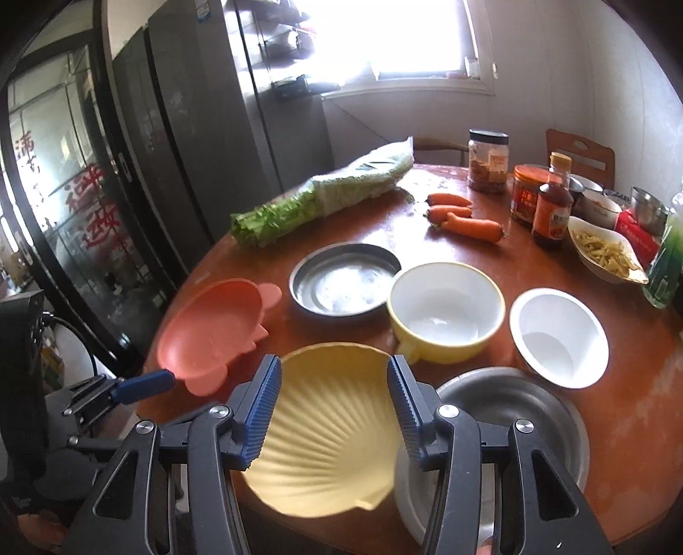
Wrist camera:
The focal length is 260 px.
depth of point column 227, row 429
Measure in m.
I'd estimate 0.071 m.
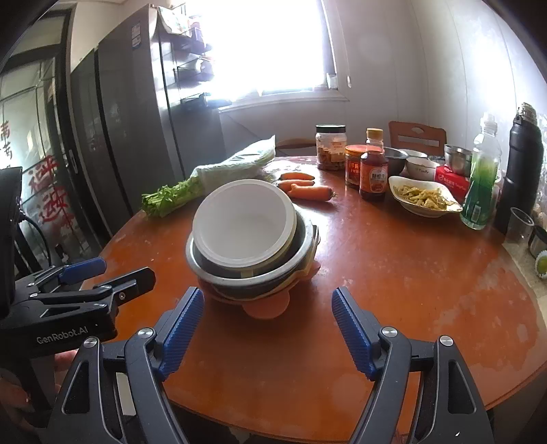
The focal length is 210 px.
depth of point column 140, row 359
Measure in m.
I'd estimate 0.056 m.
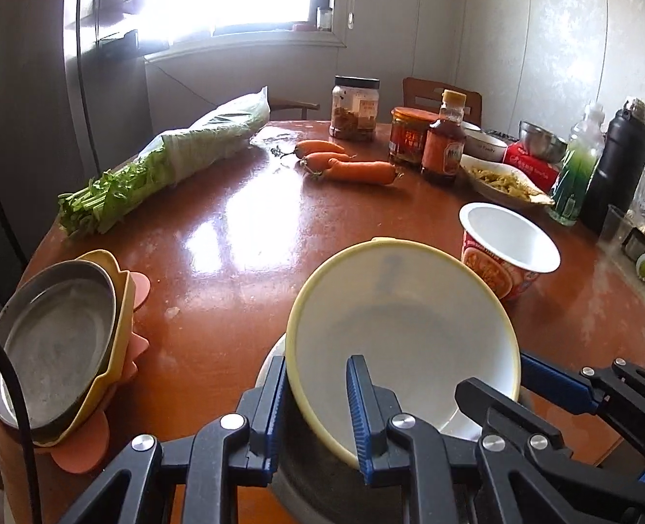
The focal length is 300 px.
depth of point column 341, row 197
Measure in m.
I'd estimate 0.376 m.
